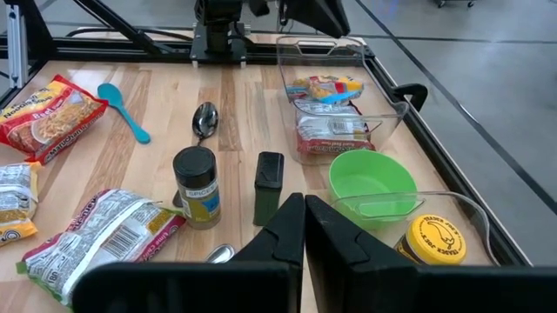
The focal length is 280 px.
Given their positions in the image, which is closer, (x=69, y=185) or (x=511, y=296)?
(x=511, y=296)

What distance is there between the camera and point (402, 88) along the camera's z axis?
0.581 m

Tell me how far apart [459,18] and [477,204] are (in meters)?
4.640

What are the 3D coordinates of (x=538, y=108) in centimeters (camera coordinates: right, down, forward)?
(222.4, -43.4, 241.0)

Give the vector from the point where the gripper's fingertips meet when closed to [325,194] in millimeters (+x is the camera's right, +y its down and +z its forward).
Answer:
(57, 34, 307)

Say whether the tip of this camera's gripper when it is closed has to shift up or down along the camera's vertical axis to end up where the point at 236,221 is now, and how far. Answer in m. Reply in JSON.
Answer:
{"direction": "down", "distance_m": 0.064}

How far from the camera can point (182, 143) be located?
1.522 ft

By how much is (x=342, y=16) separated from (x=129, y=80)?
1.454 feet

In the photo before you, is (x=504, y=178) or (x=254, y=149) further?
(x=504, y=178)

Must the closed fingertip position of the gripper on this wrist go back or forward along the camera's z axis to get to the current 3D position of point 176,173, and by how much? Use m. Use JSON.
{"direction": "forward", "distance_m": 0.182}

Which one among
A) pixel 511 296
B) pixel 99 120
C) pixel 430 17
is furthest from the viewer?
pixel 430 17

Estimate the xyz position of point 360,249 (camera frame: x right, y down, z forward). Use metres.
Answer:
(0.018, 0.020, 0.064)

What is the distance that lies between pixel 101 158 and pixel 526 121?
292.3 cm

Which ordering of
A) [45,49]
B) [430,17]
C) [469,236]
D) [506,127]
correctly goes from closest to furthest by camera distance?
[469,236] < [45,49] < [506,127] < [430,17]

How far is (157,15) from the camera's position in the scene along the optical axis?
2982 mm

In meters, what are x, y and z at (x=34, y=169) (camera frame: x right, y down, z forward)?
(-0.327, 0.014, 0.375)

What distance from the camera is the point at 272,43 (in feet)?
2.364

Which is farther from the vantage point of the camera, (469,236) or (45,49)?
(45,49)

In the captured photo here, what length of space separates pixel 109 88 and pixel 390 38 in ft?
10.953

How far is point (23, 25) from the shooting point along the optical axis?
537 millimetres

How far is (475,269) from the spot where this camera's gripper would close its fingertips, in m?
0.075

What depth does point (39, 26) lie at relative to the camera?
563 millimetres

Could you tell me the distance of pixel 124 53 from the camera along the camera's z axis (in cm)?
61.9

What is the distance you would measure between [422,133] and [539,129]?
2439 mm

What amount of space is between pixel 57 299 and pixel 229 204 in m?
0.201

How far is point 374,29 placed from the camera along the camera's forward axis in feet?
11.101

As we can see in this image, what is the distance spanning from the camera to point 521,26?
380.7 centimetres
